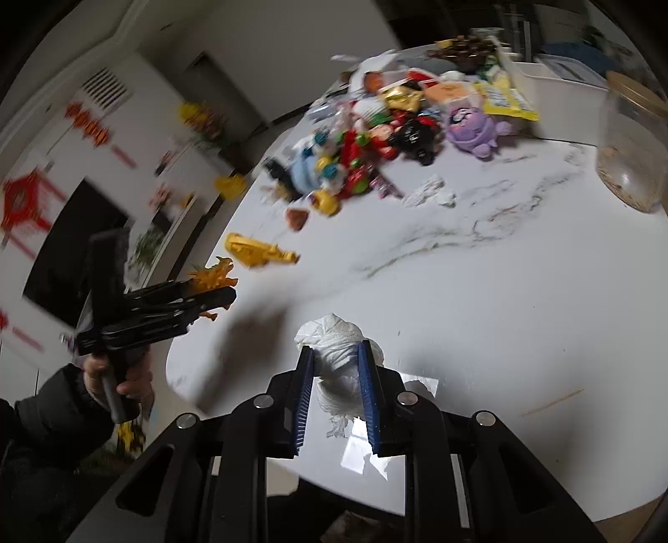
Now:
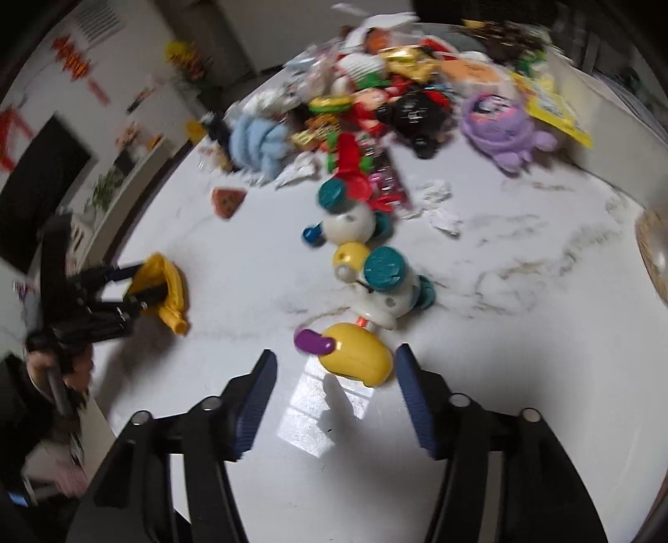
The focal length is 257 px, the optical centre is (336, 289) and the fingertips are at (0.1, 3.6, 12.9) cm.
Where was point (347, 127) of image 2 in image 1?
[369, 156]
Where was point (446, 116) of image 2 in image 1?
[436, 132]
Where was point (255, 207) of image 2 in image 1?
[320, 218]
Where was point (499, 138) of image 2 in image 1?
[470, 137]
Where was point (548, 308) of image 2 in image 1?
[526, 230]
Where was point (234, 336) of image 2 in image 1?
[322, 297]
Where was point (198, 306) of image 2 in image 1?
[292, 286]
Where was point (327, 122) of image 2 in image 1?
[357, 154]
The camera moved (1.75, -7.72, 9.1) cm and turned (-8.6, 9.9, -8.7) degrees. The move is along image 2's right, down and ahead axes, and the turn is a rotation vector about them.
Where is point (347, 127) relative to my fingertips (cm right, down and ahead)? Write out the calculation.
Same point in image 1: (369, 156)
Lens distortion: too large to triangulate
Depth by eye ≈ 25.2 cm
Right of the camera ≈ 1.2 cm
Down from the camera ≈ -18.6 cm
From the fingertips = (right, down, depth) − fingertips = (1.2, -18.6, 25.2) − (0.1, 3.6, 12.9) = (1.1, -22.2, 12.3) cm
Between the fingers? no
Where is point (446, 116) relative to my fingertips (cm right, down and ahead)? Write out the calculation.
Same point in image 1: (436, 132)
Lens distortion: too large to triangulate
Depth by eye ≈ 19.3 cm
Right of the camera ≈ 10.9 cm
Down from the camera ≈ -17.0 cm
From the fingertips = (right, down, depth) − fingertips = (10.9, -17.0, 19.3) − (0.1, 3.6, 12.9) = (10.8, -20.6, 6.4) cm
Between the fingers? no
